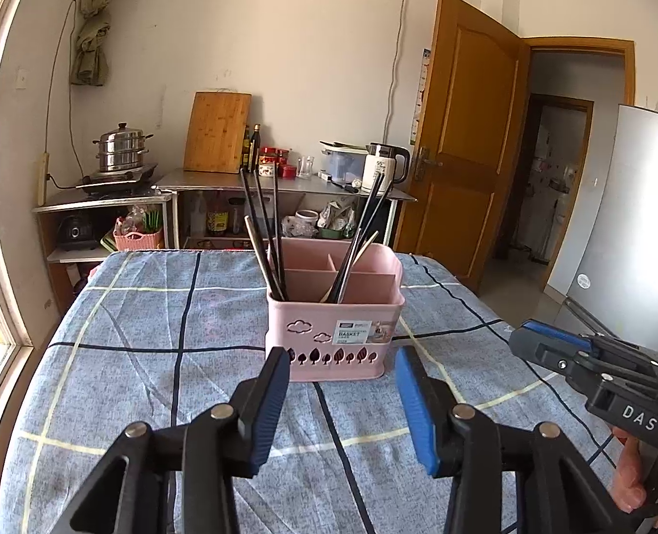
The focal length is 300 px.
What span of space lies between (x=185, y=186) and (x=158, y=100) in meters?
0.672

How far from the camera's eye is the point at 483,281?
241.7 centimetres

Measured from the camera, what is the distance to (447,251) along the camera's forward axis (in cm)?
175.5

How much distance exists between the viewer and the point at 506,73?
1.287m

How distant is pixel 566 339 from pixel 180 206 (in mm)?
1372

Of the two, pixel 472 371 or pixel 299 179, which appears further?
pixel 299 179

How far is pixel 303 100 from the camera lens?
1457 mm

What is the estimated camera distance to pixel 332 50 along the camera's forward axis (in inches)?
53.50

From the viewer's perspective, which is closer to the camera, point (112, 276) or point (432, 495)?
point (432, 495)

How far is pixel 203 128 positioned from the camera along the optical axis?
133.2cm

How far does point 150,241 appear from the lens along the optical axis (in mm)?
1102

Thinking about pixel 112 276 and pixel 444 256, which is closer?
pixel 112 276

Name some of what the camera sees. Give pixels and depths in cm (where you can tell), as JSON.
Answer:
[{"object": "blue checked tablecloth", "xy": [150, 332], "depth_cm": 35.0}, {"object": "steamer pot", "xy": [121, 147], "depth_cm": 100.7}, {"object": "cutting board", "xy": [219, 132], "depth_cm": 135.7}, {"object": "fridge", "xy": [648, 215]}, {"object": "wooden door", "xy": [467, 147], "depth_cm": 146.1}, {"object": "metal counter", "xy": [287, 183]}]

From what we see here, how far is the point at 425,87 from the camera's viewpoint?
50.27 inches

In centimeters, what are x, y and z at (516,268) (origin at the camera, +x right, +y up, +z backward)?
(210.7, -0.7, -290.3)

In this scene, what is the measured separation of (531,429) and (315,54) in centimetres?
177.7

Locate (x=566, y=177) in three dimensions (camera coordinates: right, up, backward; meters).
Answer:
(3.057, 1.206, -2.867)

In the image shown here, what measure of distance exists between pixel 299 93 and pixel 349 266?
148.8 centimetres
